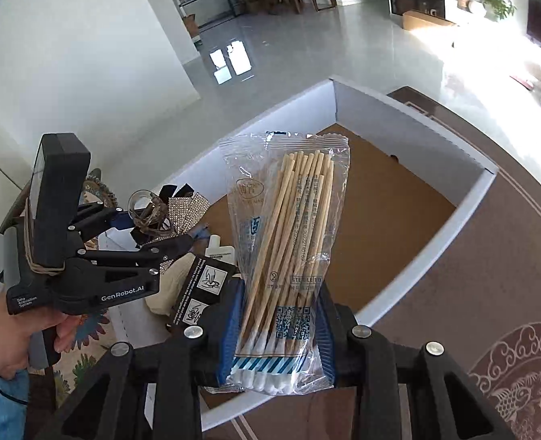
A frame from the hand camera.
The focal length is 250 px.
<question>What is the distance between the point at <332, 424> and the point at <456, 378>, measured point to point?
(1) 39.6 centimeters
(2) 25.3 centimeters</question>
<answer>2</answer>
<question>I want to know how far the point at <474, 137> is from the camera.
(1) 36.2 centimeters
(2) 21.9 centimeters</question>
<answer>1</answer>
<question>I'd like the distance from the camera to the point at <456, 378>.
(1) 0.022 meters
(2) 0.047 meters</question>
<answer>2</answer>
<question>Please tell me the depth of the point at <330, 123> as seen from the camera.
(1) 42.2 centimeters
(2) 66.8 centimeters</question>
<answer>1</answer>
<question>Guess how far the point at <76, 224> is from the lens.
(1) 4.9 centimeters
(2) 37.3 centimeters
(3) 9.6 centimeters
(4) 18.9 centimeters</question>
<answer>4</answer>
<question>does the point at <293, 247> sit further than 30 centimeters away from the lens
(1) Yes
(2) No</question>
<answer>2</answer>
